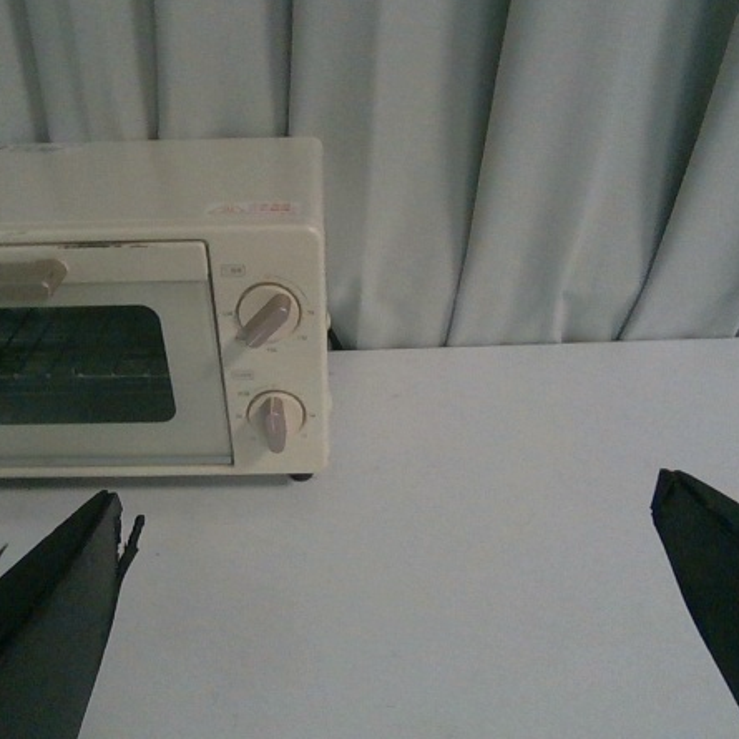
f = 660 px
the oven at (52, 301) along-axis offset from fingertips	266 mm
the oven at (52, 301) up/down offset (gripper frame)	down 97 mm
